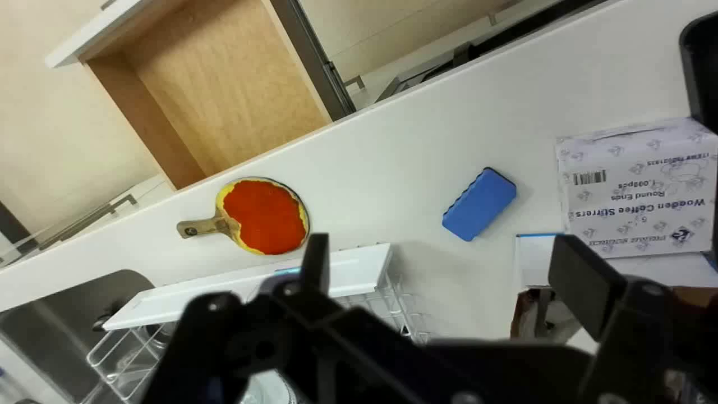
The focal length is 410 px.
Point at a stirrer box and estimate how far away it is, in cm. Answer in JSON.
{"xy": [634, 190], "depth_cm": 43.8}
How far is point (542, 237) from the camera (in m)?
0.555
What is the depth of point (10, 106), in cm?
170.2
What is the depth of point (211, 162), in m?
0.997
